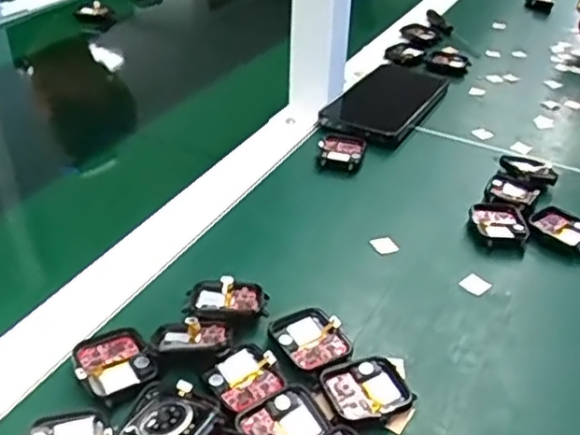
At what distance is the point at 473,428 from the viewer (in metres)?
0.336

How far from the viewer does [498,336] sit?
386 mm

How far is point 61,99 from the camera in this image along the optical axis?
1405 mm

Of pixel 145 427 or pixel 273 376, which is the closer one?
pixel 145 427

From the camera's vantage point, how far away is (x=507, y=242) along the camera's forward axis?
0.459 metres

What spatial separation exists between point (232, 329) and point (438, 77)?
1.449 ft

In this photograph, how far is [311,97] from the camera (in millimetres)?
602

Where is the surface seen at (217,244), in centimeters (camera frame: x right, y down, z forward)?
(-5.0, 1.8, 45.0)

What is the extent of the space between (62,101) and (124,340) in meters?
1.158

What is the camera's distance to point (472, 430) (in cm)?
33.4

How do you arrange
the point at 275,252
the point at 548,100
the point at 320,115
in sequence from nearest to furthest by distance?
the point at 275,252, the point at 320,115, the point at 548,100

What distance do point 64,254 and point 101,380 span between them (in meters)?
0.673

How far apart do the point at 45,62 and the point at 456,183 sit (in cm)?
107.3

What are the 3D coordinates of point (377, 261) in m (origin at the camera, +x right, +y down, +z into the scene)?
(0.060, 0.030, 0.444)

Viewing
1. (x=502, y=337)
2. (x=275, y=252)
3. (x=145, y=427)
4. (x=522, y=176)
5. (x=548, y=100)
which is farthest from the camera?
(x=548, y=100)

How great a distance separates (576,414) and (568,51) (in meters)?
0.600

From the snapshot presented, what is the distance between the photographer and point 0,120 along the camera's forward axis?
0.847m

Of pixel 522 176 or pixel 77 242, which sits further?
pixel 77 242

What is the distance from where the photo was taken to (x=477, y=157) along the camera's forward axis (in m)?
0.580

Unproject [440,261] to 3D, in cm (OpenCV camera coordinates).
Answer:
(10.4, 3.1, 45.1)

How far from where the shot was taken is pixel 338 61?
603 mm

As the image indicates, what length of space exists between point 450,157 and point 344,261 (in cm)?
20.1

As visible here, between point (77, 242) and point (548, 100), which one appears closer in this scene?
point (548, 100)
